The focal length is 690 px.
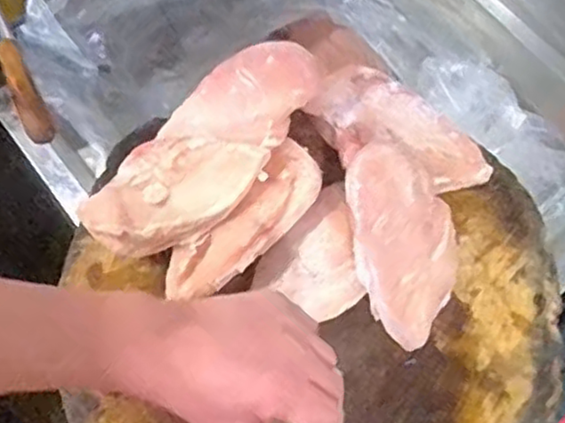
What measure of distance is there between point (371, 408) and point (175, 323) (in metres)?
0.212

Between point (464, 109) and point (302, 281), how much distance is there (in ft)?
1.040

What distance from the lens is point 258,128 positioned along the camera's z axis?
58.0 cm

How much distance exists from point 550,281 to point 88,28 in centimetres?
55.3

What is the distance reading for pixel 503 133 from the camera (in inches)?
28.63

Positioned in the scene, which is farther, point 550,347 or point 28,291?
point 550,347

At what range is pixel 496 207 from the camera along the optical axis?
0.604 meters

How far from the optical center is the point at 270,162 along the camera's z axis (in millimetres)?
578

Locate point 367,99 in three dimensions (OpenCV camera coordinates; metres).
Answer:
(0.074, -0.098, 0.602)

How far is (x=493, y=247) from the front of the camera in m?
0.594

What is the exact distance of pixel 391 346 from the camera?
570 mm

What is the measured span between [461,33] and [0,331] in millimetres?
603

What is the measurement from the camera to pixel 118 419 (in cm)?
54.9

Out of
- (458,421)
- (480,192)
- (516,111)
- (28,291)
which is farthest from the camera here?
(516,111)

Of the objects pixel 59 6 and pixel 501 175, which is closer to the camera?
pixel 501 175

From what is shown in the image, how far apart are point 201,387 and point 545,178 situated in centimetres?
43.7

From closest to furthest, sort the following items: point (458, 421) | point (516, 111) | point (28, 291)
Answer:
1. point (28, 291)
2. point (458, 421)
3. point (516, 111)

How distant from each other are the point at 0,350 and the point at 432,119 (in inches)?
15.88

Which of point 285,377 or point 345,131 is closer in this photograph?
point 285,377

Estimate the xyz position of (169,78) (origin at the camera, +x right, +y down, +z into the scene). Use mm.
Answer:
(-145, -171, 893)

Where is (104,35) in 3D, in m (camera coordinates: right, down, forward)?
(-0.202, -0.201, 0.792)

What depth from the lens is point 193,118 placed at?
60.6cm

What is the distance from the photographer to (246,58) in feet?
1.953
